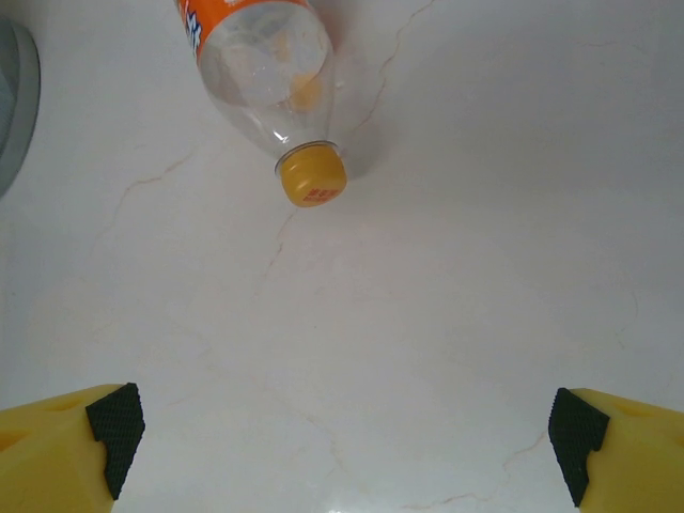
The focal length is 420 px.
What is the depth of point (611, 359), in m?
0.164
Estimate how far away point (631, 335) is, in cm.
16.2
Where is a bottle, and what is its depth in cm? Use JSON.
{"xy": [262, 50], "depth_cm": 19.5}
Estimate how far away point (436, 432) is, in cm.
19.4
